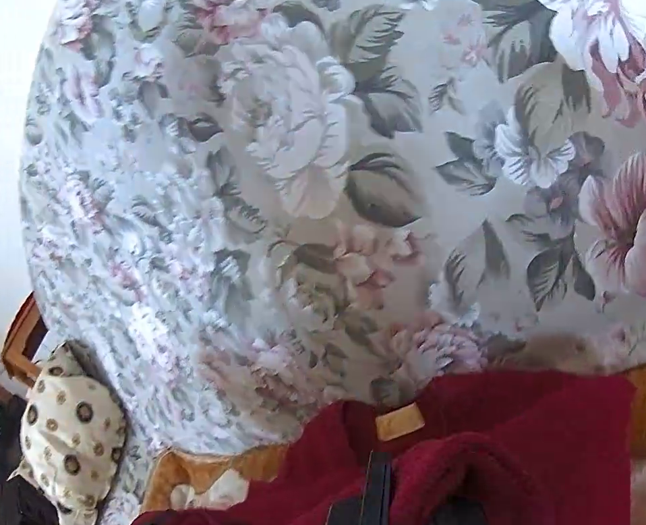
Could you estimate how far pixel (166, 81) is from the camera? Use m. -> approximately 0.311m
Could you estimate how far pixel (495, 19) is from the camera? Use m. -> approximately 0.174m
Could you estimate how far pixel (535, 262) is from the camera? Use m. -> approximately 0.199m
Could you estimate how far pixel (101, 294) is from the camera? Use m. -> approximately 0.565m
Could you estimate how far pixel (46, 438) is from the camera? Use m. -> approximately 0.579m
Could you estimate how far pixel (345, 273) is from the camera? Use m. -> approximately 0.281m
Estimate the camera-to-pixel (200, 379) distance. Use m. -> approximately 0.473m
